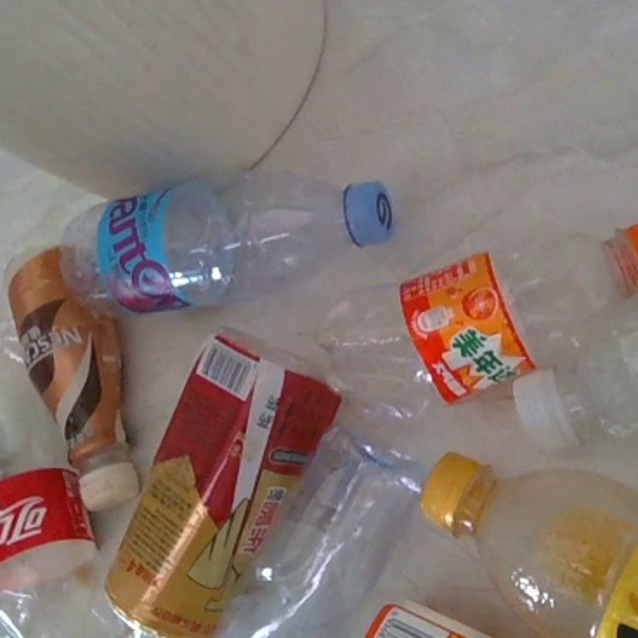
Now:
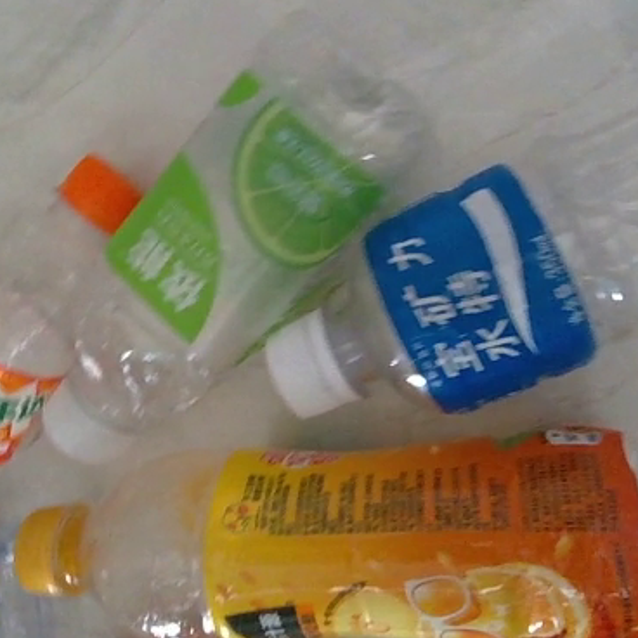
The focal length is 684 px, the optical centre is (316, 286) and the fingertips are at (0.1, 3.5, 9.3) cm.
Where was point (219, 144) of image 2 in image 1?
out of view
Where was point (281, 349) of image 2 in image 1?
out of view
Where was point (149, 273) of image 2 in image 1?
out of view
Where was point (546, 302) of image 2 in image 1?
out of view
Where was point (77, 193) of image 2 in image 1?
out of view
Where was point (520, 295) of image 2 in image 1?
out of view
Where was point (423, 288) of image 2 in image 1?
out of view
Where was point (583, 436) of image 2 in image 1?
out of view
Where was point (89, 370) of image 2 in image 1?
[587, 371]
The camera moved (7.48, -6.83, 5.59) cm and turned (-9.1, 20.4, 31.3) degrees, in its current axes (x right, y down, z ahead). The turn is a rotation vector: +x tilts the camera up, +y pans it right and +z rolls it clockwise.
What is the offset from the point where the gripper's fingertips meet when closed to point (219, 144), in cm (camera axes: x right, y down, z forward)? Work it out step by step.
In image 1: out of view, so can't triangulate
Depth by eye ≈ 19.6 cm
Right of the camera = (x - centre x) * depth / focal length = (219 - 316) * 19.6 / 684 = -2.8 cm
Down from the camera = (y - centre y) * depth / focal length = (144 - 286) * 19.6 / 684 = -4.1 cm
Offset = (right, down, depth) - fingertips = (-2.8, -4.1, 19.6) - (0.1, 3.5, 9.3) = (-2.9, -7.6, 10.3) cm
Is that point where the fingertips would close? no
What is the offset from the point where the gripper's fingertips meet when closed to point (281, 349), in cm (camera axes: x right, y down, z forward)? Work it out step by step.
In image 1: out of view, so can't triangulate
Depth by eye ≈ 20.7 cm
Right of the camera = (x - centre x) * depth / focal length = (281 - 316) * 20.7 / 684 = -1.1 cm
Down from the camera = (y - centre y) * depth / focal length = (349 - 286) * 20.7 / 684 = 1.9 cm
Offset = (right, down, depth) - fingertips = (-1.1, 1.9, 20.7) - (0.1, 3.5, 9.3) = (-1.2, -1.6, 11.4) cm
Is that point where the fingertips would close? no
